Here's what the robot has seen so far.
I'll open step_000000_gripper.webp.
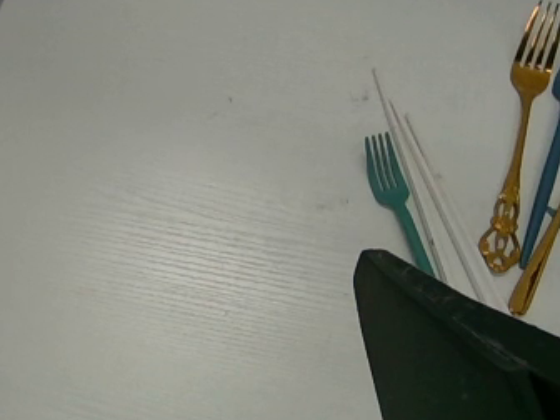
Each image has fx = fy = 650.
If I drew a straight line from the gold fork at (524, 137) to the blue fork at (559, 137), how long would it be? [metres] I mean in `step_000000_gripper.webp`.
0.024
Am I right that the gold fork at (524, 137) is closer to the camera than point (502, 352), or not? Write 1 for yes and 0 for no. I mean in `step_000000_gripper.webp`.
0
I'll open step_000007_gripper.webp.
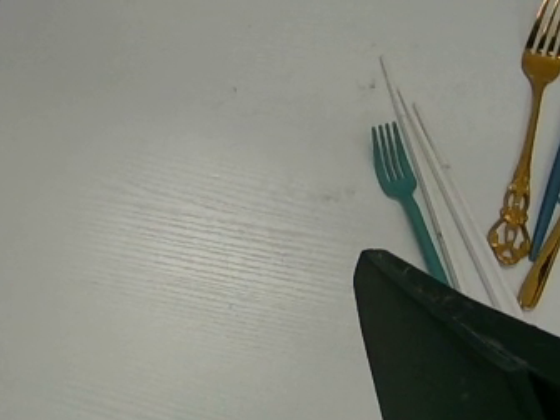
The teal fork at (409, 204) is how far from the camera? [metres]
0.428
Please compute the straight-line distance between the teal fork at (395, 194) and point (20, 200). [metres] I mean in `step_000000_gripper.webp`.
0.249
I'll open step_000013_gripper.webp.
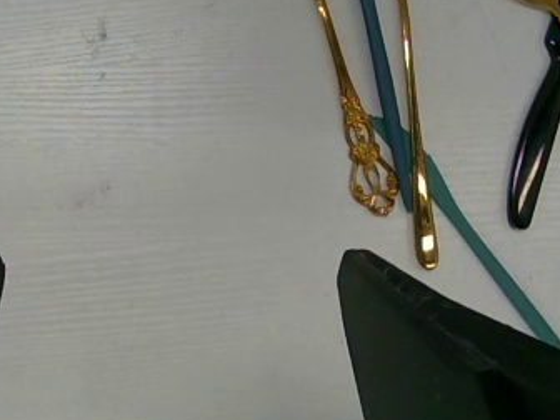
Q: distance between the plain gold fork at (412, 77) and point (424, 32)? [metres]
0.026
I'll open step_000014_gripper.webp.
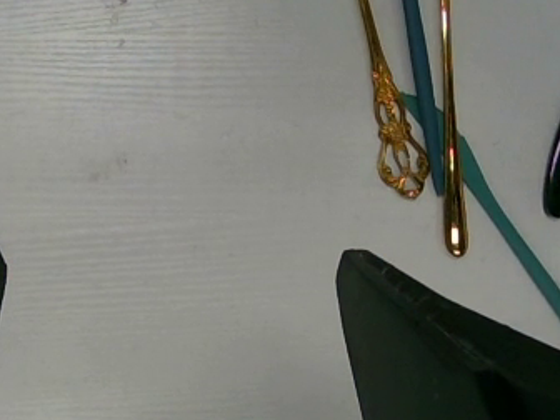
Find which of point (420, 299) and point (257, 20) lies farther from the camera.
point (257, 20)
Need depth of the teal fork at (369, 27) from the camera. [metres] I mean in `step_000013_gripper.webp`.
0.352
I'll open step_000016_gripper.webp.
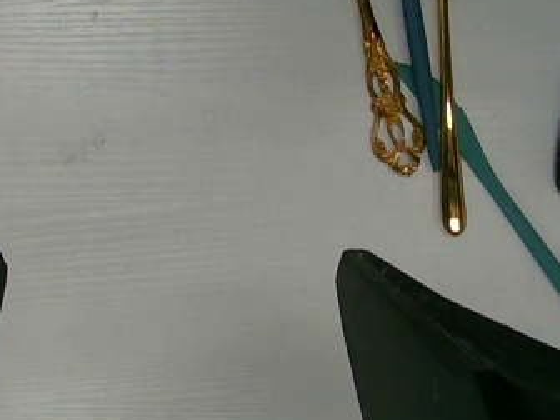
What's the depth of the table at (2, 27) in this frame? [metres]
0.291
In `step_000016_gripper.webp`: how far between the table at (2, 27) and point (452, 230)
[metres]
0.235
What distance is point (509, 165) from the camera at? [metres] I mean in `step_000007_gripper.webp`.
0.443
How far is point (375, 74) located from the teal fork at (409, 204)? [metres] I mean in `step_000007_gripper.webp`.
0.098
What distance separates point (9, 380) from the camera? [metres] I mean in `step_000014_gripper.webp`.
0.319
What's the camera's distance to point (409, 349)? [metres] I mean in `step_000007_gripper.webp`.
0.119
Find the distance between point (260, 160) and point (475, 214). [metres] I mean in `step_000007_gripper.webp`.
0.140
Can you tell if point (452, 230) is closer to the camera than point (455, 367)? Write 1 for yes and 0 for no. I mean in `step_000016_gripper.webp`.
0
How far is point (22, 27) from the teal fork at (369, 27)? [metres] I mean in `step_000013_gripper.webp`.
0.185
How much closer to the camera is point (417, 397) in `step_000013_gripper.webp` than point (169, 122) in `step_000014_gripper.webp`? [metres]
0.220
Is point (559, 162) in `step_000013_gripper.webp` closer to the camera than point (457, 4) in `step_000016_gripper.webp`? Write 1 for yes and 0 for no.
0
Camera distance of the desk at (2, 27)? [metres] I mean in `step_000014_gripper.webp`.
0.313
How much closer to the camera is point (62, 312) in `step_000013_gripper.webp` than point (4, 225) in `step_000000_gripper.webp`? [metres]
0.081
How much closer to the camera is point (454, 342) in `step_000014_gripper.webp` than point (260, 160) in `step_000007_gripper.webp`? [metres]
0.339
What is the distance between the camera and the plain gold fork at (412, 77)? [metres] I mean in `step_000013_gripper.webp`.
0.356
